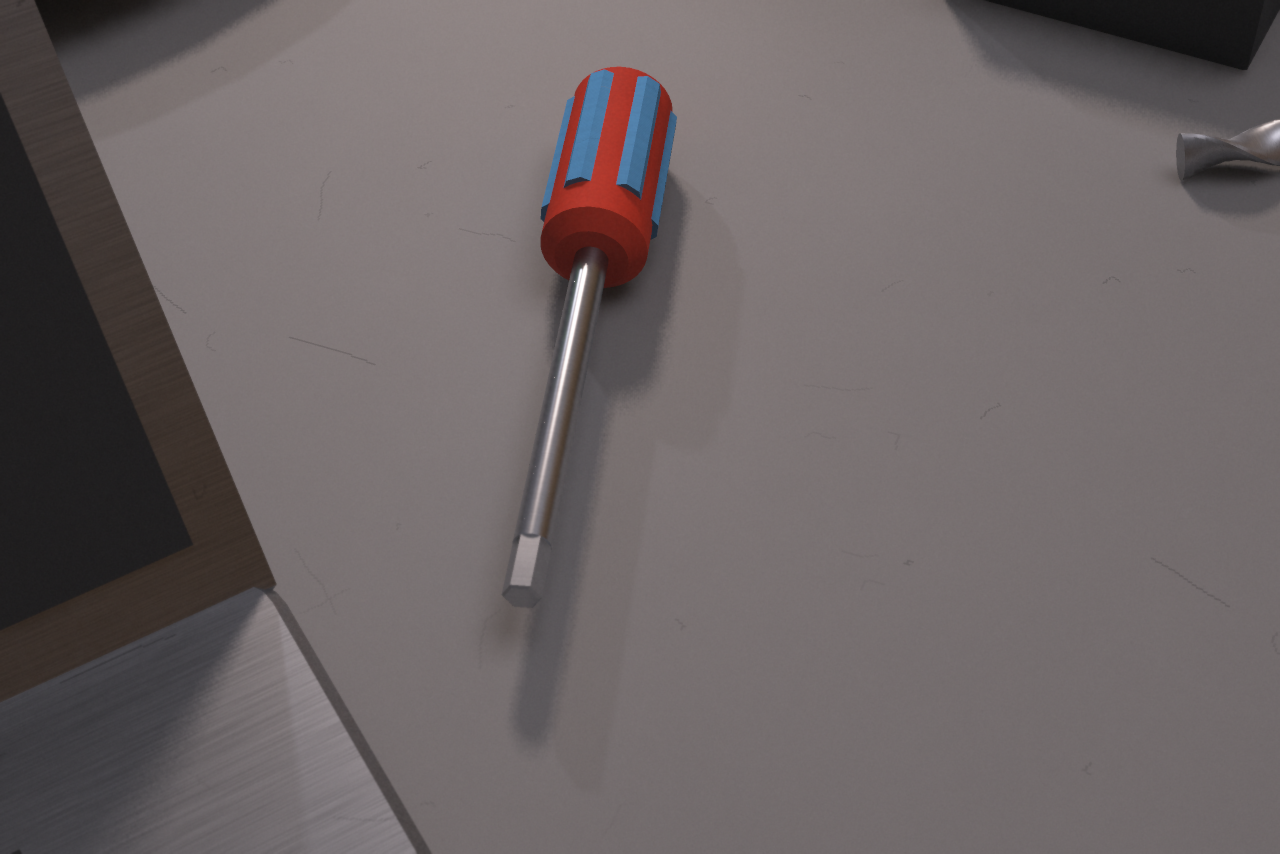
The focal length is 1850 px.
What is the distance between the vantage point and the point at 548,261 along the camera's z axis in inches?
12.99

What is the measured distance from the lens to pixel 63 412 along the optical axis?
0.26m

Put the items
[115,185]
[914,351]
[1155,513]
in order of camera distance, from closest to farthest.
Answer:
[1155,513], [914,351], [115,185]

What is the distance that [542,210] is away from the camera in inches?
13.06

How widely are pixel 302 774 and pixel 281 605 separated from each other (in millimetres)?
31

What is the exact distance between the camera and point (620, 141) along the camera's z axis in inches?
13.11

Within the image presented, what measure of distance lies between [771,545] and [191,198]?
0.14 m

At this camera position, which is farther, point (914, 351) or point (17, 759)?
point (914, 351)

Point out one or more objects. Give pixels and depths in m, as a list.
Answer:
- screwdriver [595,254]: 0.322 m

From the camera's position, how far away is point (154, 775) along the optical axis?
25.5 cm

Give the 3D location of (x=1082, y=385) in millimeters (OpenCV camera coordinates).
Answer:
(75, -7, 315)

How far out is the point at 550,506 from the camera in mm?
284

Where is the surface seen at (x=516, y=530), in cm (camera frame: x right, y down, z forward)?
(-1.9, 1.6, 28.2)

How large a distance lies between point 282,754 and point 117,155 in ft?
0.52

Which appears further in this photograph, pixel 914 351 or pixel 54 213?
pixel 914 351

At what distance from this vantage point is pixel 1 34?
9.90 inches

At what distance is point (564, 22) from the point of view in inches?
15.43

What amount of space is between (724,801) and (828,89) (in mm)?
166
